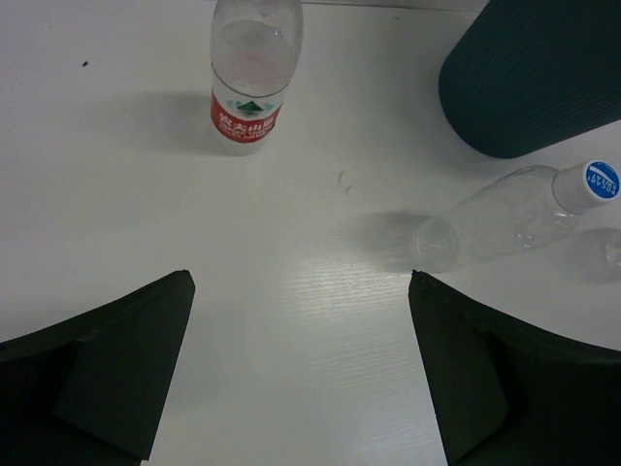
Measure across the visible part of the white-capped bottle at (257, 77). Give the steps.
Physical span ≈ 6.0 cm
Endpoints: (212, 77), (291, 77)
Span in pixels = 291 - 212 = 79 px
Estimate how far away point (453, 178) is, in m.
0.45
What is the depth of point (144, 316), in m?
0.11
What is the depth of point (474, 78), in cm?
40.2
